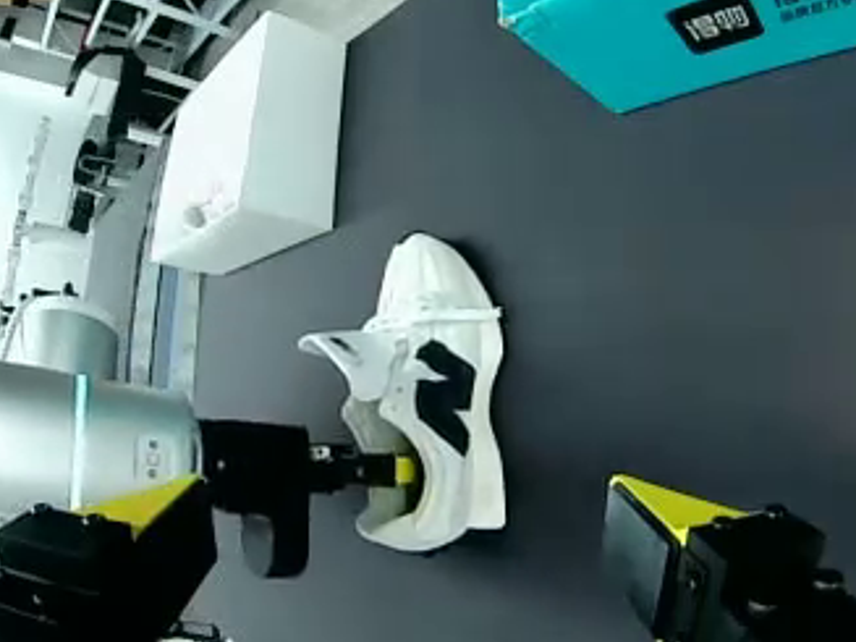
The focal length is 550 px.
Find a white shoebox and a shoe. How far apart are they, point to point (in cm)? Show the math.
White shoebox: at (252, 153), depth: about 64.3 cm
Shoe: at (420, 362), depth: about 44.9 cm
Gap in the image plane: about 30.3 cm
Depth gap = 64.3 - 44.9 = 19.4 cm
Total distance = sqrt(gap in the image plane^2 + depth gap^2) = sqrt(30.3^2 + 19.4^2) = 36.0 cm
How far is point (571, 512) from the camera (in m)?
0.403
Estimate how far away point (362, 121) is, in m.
0.714
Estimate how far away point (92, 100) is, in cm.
319.7
